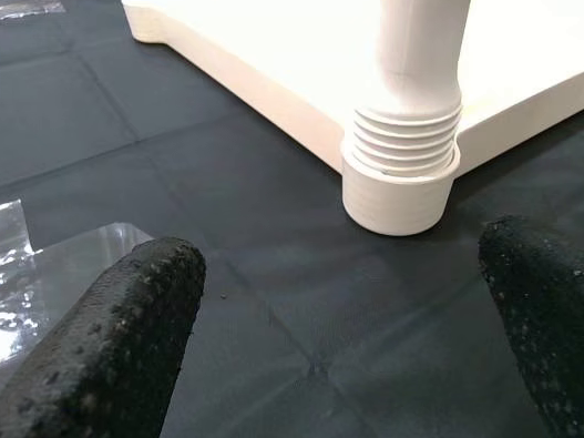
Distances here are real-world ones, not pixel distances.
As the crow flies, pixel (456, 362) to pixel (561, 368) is 11.6 cm.
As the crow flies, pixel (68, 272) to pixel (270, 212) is 10.8 cm.
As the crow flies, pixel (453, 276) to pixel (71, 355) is 18.5 cm.
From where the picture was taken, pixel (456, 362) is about 17.9 cm away.
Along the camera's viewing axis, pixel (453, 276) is 21.1 cm out.
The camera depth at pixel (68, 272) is 22.9 cm.
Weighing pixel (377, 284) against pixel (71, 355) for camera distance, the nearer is pixel (71, 355).
